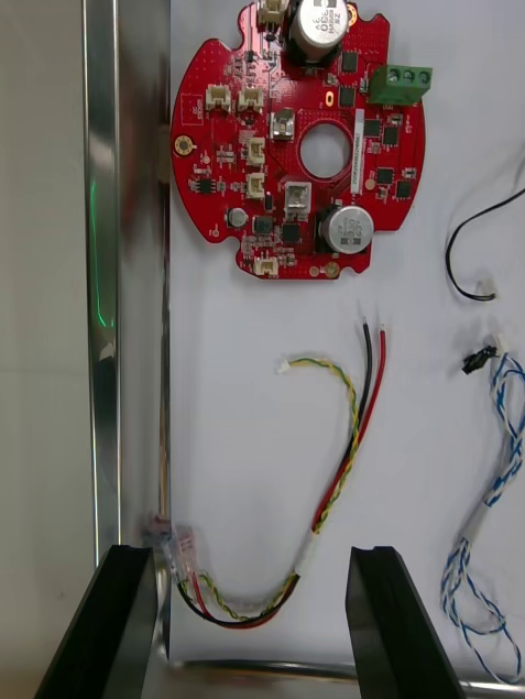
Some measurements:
### farther from camera: the surface at (281, 181) or the surface at (340, 480)?
the surface at (340, 480)

### Tell me the distance between the camera and the circuit board seen at (296, 139).
15.1 centimetres

### How far does the surface at (416, 447) lie from the point of view of this shot?
19.1 centimetres

### Estimate, in the real 3D scene, the distance from the circuit board seen at (296, 139) to the surface at (416, 447).
13.5 centimetres

### When you look at this photo, can you tell me which of the two, the surface at (360, 183) or the surface at (275, 590), is positioned farther away from the camera that took it?
the surface at (275, 590)

### How far from the camera would you say the surface at (250, 9) is?
13.8 centimetres

### What's the range from the camera to the surface at (46, 68)?
15.4 centimetres

### Please compute the straight-line distance between the surface at (46, 68) and the surface at (275, 590).
24.4 centimetres

